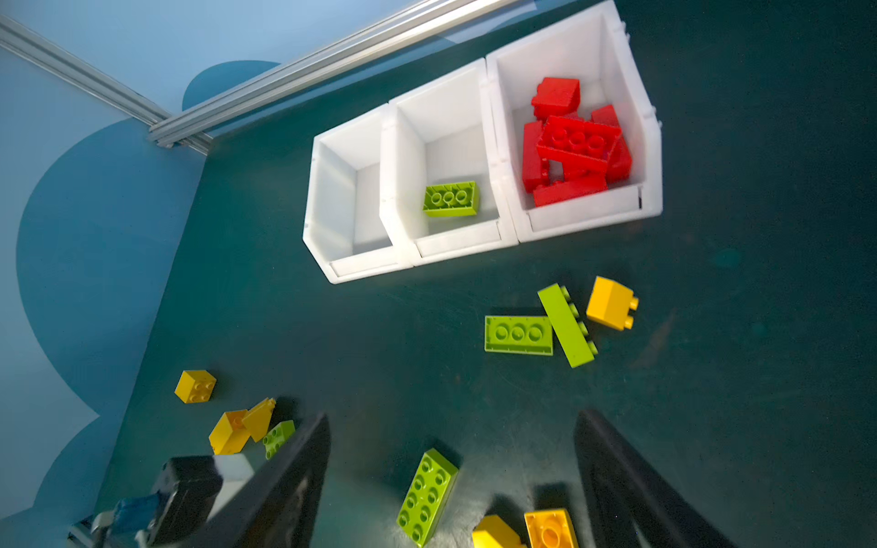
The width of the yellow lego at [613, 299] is 37 mm.
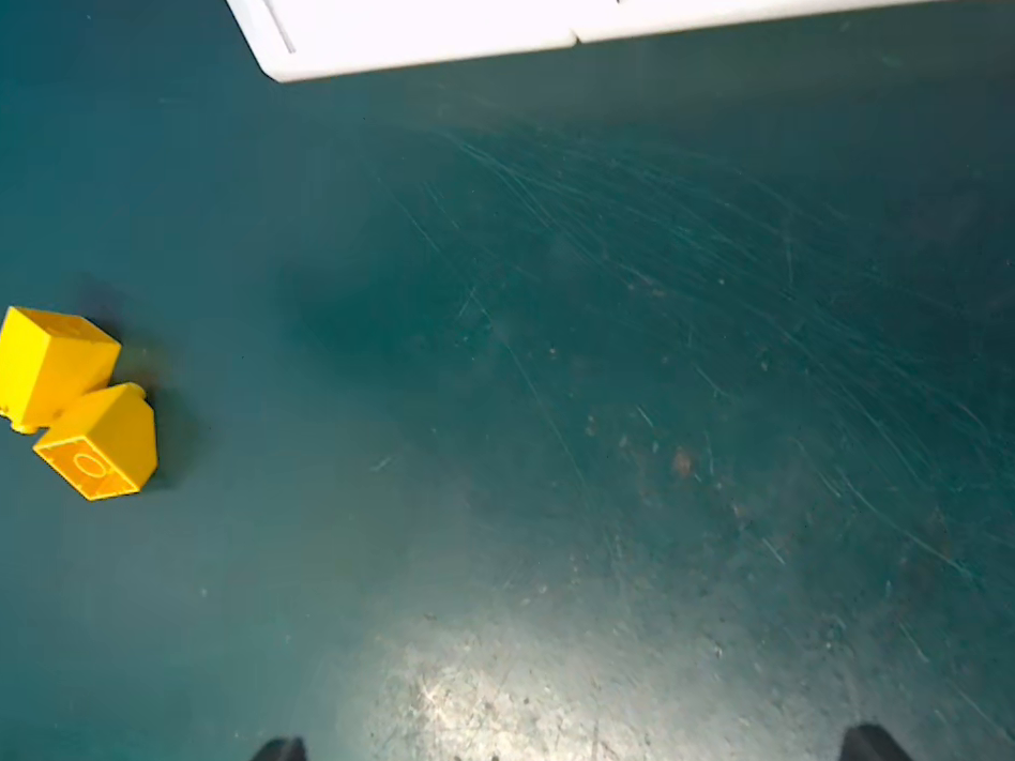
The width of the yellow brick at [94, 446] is 42 mm.
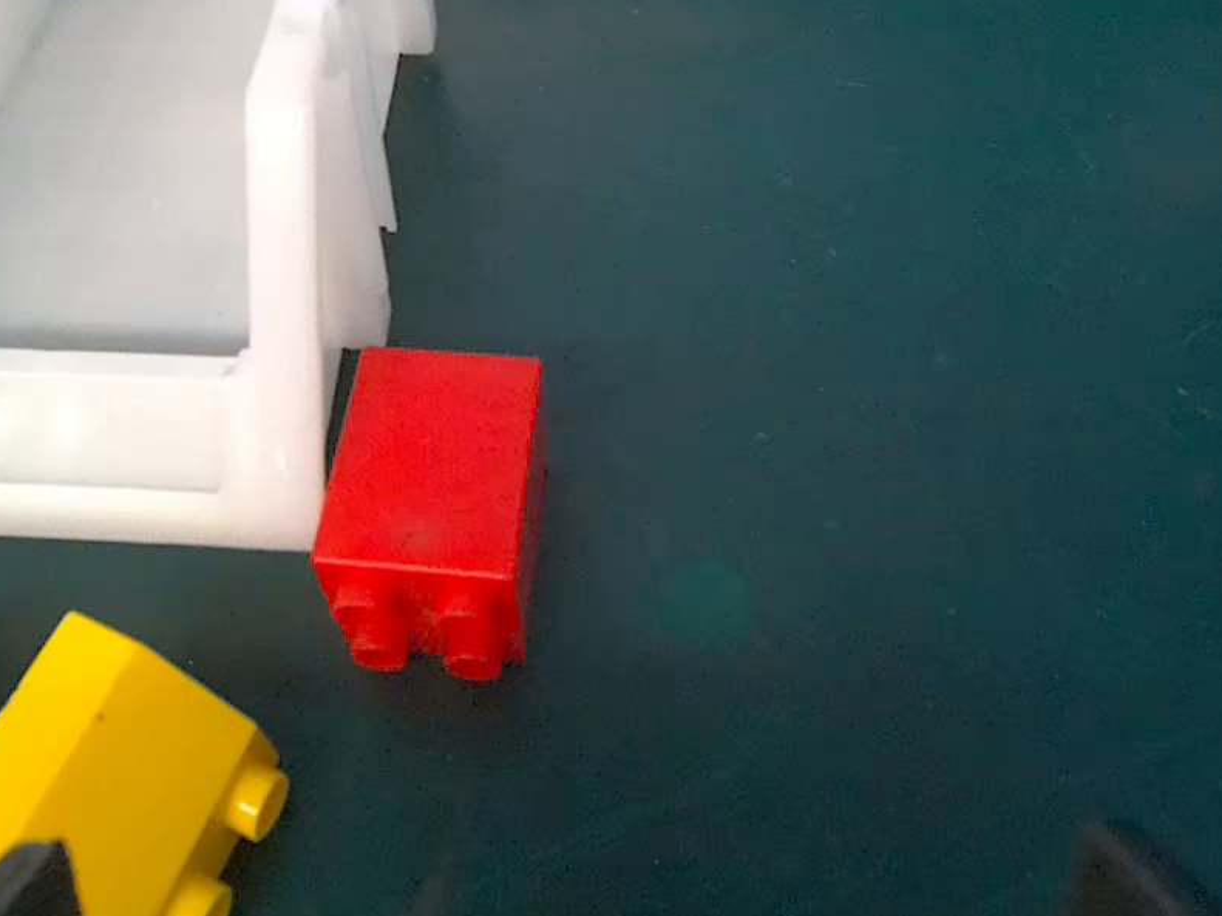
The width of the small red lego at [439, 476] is 34 mm.
